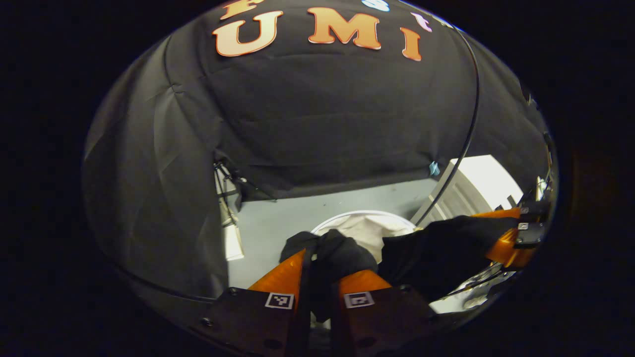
> What is the depth value of the spot at pixel (247, 245)?
That's 967 mm.
> What distance is there between the spot at pixel (280, 208) and the spot at pixel (233, 180)?
Around 436 mm.
> Give an estimate of the distance between the spot at pixel (310, 106) and the spot at pixel (247, 245).
I get 1076 mm.
> Tell me: the spot at pixel (214, 97) or the spot at pixel (233, 180), which is nearer the camera?
The spot at pixel (214, 97) is closer.
> Could you figure out which of the spot at pixel (352, 139) and the spot at pixel (240, 99) is farther away?
It would be the spot at pixel (352, 139).
> Please tell me whether the spot at pixel (280, 208) or the spot at pixel (310, 106) is farther from the camera.
It would be the spot at pixel (280, 208).
> what is distance between the spot at pixel (352, 139) and the spot at pixel (240, 99)
Around 657 mm, point to point.
